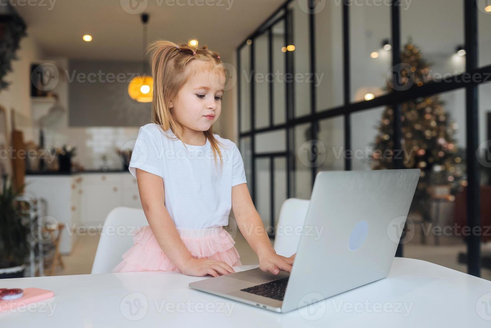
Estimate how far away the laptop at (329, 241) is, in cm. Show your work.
Endpoints: (189, 286), (419, 170)
True size ≈ 40.9 cm
Apparent size = √((419 - 189)² + (286 - 170)²) = 258 px
Focal length ≈ 420 px
Depth = focal length · true size / apparent size = 420 · 40.9 / 258 = 66.6 cm
